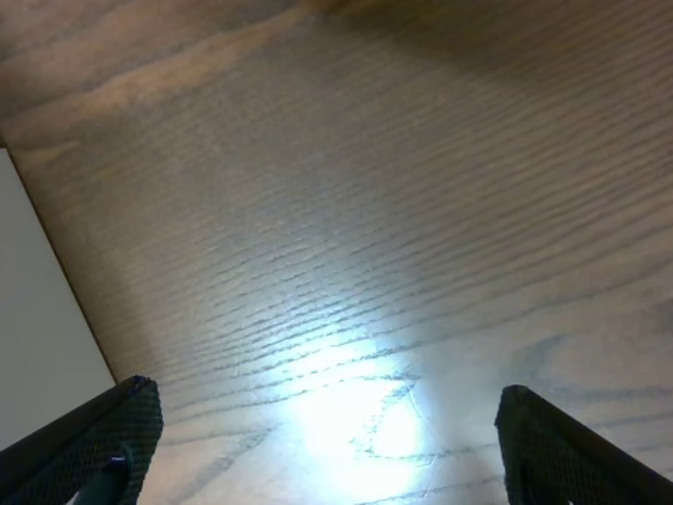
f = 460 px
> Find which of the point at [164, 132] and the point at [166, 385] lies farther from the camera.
the point at [166, 385]
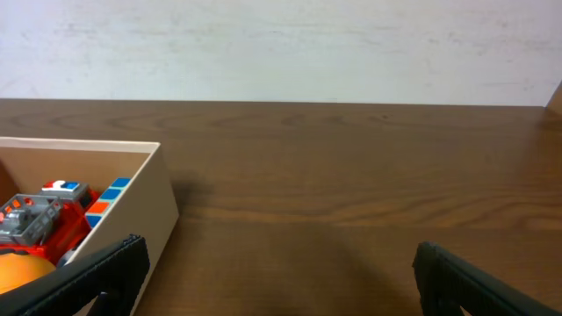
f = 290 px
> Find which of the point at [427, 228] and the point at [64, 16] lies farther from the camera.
the point at [64, 16]
